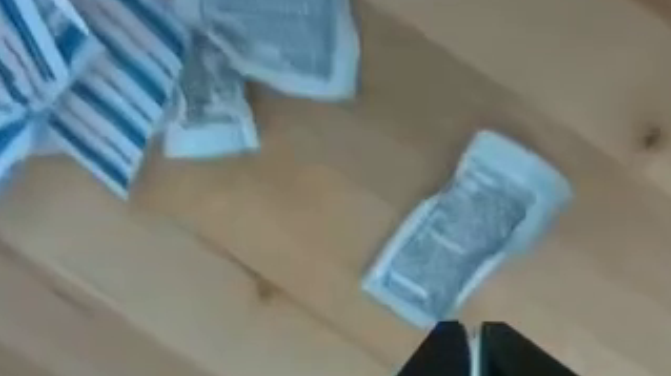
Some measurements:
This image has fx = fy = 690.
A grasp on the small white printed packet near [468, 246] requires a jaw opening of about 26 millimetres.
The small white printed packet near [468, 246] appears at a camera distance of 183 millimetres.
